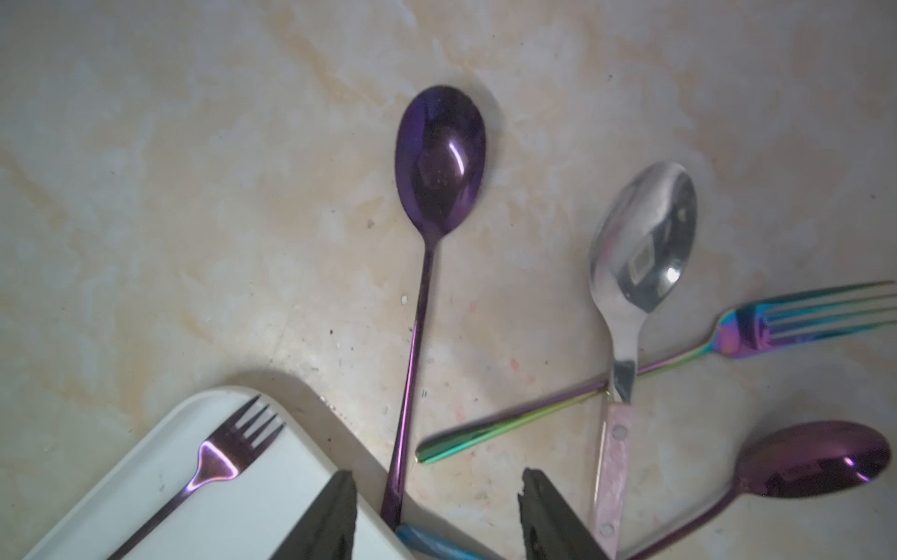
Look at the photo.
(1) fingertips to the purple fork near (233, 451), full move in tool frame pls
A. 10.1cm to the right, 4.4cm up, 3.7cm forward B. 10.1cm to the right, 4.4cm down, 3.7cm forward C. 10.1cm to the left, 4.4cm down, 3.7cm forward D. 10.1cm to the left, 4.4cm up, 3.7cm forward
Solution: C
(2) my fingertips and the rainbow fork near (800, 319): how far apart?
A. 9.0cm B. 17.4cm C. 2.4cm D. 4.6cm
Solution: B
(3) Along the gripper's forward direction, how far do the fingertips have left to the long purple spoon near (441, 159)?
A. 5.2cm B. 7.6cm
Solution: B
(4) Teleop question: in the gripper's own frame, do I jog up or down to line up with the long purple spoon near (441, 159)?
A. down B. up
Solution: B
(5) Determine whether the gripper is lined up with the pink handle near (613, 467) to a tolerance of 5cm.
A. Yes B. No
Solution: B
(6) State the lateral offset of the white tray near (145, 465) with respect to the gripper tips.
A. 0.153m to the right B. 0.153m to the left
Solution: B
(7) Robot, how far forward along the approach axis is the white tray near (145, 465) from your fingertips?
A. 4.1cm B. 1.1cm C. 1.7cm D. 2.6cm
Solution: A
